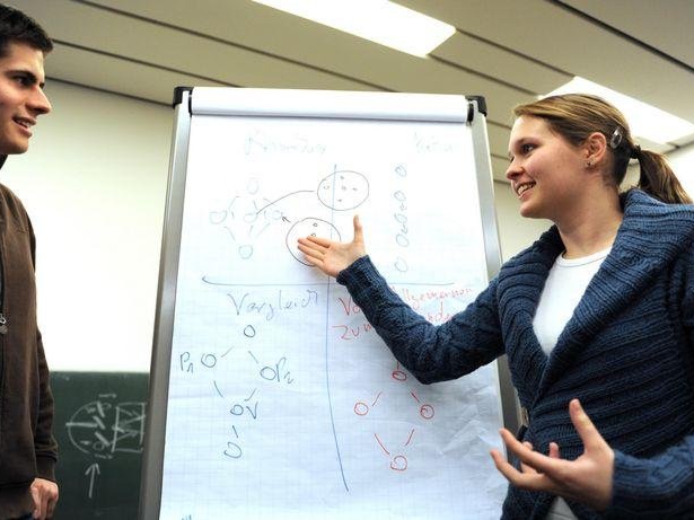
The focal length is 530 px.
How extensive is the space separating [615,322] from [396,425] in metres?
0.44

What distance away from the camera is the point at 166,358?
987 millimetres

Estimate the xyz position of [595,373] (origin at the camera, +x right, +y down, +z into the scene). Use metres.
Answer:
(0.36, 0.17, 0.76)

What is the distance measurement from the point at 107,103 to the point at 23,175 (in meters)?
0.57

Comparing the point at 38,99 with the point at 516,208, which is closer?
the point at 38,99

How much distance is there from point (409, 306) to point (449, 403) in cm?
21

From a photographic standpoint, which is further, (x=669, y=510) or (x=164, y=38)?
(x=164, y=38)

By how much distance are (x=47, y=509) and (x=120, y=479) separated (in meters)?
1.40

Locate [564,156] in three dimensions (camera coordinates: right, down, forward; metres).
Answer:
(0.39, -0.19, 0.94)

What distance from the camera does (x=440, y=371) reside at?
989 millimetres

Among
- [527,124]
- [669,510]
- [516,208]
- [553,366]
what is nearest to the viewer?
[669,510]

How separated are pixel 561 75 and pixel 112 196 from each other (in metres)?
2.35

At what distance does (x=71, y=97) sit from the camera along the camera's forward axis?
266 cm

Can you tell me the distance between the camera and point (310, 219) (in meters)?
1.12

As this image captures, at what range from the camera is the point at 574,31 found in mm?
2318

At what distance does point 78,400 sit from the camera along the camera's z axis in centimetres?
232

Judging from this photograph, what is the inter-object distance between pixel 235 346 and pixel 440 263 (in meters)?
0.46

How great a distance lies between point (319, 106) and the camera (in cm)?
119

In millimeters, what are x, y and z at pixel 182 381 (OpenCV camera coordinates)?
(-303, 225, 976)

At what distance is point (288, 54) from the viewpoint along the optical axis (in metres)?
2.46

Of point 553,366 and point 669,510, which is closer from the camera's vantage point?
point 669,510

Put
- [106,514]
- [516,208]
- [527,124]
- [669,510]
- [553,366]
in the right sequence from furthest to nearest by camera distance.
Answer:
[516,208], [106,514], [527,124], [553,366], [669,510]

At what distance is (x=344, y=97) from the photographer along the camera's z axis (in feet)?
3.94
